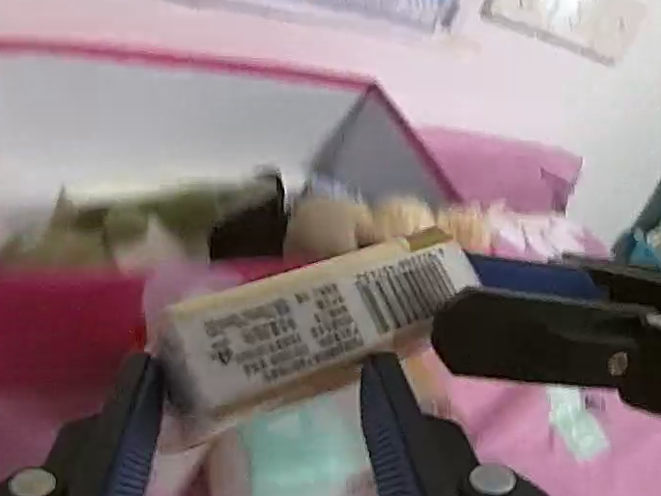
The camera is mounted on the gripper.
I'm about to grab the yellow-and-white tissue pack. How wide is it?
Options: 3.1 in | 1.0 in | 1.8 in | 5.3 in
1.0 in
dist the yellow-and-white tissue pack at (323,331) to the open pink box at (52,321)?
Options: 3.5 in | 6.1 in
6.1 in
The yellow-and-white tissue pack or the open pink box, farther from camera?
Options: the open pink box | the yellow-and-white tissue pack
the open pink box
